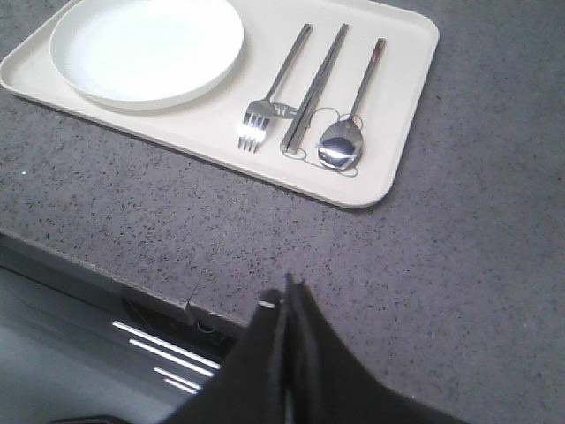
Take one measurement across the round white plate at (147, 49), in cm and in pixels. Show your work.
Physical size: about 17.6 cm
Opposite edges: (50, 55), (237, 55)
Size in the image = 237 - 50 = 187 px
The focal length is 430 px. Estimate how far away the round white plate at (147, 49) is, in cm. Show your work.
Distance from the camera = focal length * physical size / size in the image = 430 * 17.6 / 187 = 40.5 cm
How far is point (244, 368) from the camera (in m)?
0.076
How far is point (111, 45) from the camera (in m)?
0.443
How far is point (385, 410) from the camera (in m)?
0.063
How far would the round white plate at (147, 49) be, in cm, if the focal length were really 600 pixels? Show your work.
Distance from the camera = focal length * physical size / size in the image = 600 * 17.6 / 187 = 56.5 cm
